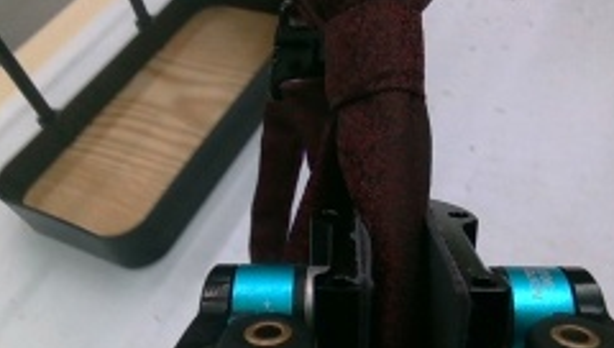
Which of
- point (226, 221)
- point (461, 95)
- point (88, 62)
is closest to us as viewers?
point (226, 221)

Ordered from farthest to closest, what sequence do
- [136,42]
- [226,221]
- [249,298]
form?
1. [136,42]
2. [226,221]
3. [249,298]

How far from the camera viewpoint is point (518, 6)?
361 millimetres

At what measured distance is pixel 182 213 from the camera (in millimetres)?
283

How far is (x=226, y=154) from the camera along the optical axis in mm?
307

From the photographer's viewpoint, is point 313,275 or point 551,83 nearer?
point 313,275

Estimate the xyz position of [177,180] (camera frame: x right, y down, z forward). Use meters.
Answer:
(-0.062, 0.004, 0.274)

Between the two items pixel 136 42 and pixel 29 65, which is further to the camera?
pixel 29 65

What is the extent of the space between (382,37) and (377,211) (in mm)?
26

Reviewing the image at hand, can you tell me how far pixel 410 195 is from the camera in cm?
8.4

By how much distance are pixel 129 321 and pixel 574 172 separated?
0.23 m

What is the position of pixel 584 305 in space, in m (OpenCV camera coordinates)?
(0.037, 0.017, 0.070)

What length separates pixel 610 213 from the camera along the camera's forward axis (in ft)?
0.82

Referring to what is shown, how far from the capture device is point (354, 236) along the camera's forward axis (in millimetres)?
87

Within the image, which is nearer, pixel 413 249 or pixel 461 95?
pixel 413 249

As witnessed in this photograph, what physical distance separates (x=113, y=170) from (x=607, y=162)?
0.26 meters

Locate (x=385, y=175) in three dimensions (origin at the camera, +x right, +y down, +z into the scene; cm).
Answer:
(1.2, 0.0, 8.3)

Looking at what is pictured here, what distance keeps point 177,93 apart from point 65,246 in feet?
0.37

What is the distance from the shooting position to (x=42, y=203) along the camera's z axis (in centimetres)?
30.6

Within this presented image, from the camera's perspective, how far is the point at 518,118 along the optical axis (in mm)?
299

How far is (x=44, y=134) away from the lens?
1.036 feet

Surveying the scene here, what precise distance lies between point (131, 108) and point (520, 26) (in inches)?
9.61

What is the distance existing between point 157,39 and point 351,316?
337 millimetres
